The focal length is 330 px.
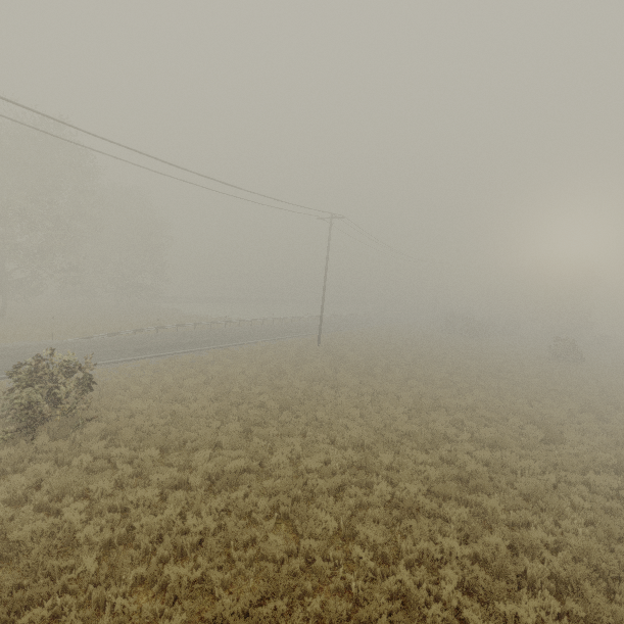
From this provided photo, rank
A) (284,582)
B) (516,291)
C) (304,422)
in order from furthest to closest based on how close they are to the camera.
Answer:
1. (516,291)
2. (304,422)
3. (284,582)

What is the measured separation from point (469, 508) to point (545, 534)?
1881mm

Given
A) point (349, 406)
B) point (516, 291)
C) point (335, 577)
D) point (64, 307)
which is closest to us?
point (335, 577)

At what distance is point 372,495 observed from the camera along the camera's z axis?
30.2ft

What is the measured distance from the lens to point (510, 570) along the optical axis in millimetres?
6948

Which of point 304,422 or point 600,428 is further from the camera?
point 600,428

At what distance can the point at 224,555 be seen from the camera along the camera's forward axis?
724cm

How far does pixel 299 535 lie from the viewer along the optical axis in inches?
304

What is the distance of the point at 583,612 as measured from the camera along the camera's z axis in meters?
6.12

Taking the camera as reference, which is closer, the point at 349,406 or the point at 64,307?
the point at 349,406

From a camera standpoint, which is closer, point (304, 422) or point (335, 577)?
point (335, 577)

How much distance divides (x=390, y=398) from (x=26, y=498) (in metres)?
13.8

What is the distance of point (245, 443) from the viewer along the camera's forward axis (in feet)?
37.3

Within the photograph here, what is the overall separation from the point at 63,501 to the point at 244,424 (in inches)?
231

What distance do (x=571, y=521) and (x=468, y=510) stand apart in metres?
3.14

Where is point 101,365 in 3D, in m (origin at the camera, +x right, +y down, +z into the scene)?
(-12.34, 3.14, 19.37)

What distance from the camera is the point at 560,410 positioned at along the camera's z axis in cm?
1700

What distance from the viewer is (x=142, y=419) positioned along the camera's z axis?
1269 centimetres
